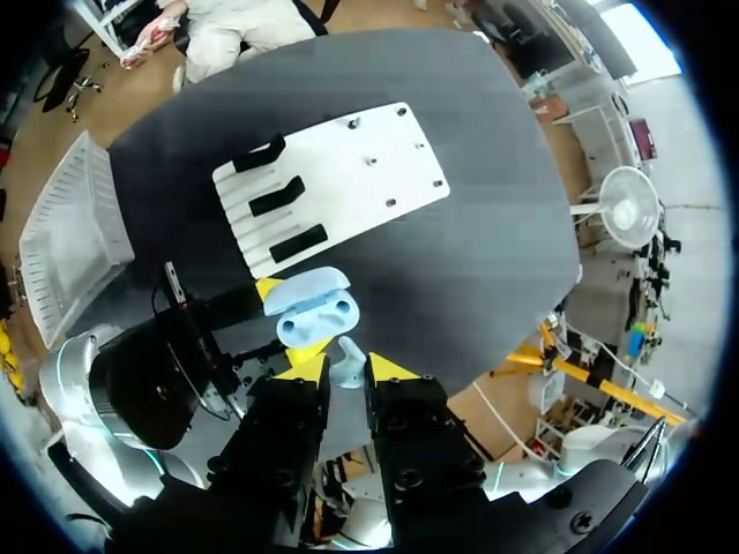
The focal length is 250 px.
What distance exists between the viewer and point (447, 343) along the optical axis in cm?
35.9

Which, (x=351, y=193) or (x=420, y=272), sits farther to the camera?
(x=420, y=272)

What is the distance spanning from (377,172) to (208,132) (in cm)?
25.0

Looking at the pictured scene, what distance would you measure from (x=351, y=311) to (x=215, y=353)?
0.105 meters

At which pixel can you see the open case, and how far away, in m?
[310,315], 0.136 m

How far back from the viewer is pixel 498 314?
378 millimetres

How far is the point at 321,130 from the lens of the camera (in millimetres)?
287

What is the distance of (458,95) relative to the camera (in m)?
0.329

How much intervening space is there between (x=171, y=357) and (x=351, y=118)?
1.111 feet

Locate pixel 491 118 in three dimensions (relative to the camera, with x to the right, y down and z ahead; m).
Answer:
(0.257, -0.288, 0.347)

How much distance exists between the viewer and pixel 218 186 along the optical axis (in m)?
0.265

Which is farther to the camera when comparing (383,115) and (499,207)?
(499,207)

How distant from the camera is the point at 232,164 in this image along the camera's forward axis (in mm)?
267

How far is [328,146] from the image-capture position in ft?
0.953

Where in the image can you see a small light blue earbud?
[349, 361]

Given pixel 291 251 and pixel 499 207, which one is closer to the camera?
pixel 291 251

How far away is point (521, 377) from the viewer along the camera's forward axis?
124.0 cm

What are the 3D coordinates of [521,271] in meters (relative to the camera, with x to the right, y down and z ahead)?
(0.309, 0.005, 0.383)

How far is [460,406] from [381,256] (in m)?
1.328
